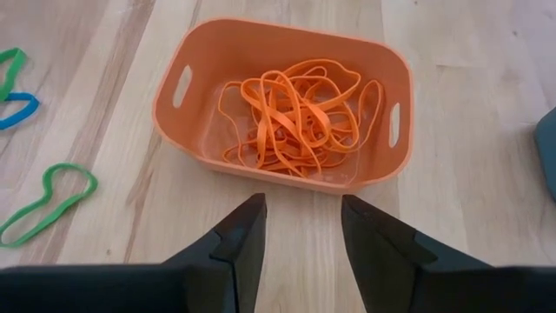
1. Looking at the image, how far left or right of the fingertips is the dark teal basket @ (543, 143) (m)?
0.194 m to the right
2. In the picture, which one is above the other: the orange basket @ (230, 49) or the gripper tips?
the orange basket @ (230, 49)
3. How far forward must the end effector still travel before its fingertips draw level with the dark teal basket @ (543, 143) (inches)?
4.4 in
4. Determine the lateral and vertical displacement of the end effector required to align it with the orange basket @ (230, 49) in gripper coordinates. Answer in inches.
1.9 in to the left, then 2.3 in up
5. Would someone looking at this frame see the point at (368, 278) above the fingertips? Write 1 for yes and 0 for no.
0
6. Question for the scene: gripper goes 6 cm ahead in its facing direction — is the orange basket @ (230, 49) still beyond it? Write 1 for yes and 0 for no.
1
